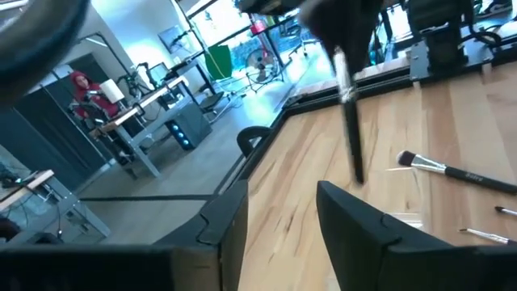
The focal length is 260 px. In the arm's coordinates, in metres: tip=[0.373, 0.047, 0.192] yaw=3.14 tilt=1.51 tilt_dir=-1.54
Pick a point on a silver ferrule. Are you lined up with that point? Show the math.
Silver ferrule: pixel (343, 81)
Spot straight below the gripper: below the picture
Error right in the picture ~ 0.063 m
Error up in the picture ~ 0.122 m
Picture right, in the arm's axes = (cos(yaw), sin(yaw)) = (cos(3.14), sin(3.14)) = (-1.000, 0.002)
Picture up, in the arm's axes = (-sin(yaw), cos(yaw)) = (-0.002, -1.000)
Move = error right * picture right + error up * picture up = 0.063 * (-1.000, 0.002) + 0.122 * (-0.002, -1.000) = (-0.063, -0.122) m
New position = tip + move = (0.373, 0.047) + (-0.063, -0.122) = (0.310, -0.075) m
Length of the move = sqrt((-0.063)**2 + (-0.122)**2) = 0.137 m
Lined up (within 0.02 m)? 0.137 >= 0.02, so no
